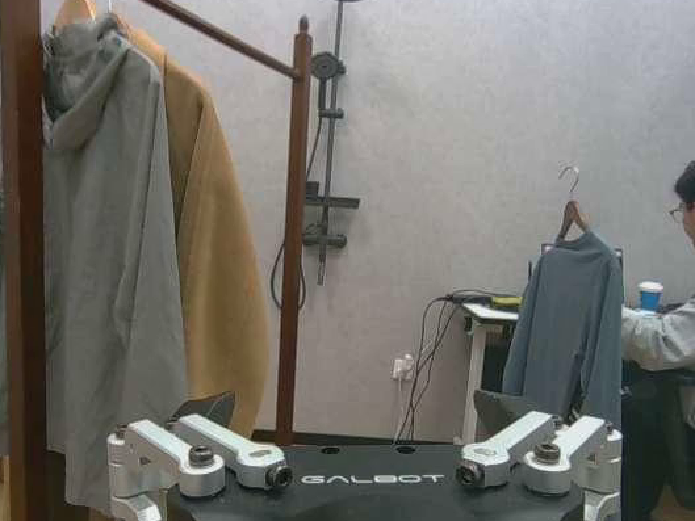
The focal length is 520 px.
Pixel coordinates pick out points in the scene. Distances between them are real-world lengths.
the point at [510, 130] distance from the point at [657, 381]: 1.26 m
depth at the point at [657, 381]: 1.39 m
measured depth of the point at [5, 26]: 0.67 m
